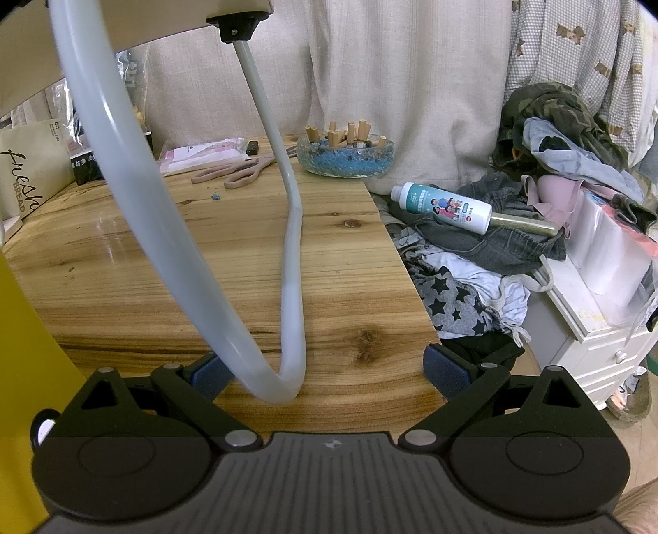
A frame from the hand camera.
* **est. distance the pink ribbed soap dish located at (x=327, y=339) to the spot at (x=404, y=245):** Not found.
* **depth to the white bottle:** 0.420 metres.
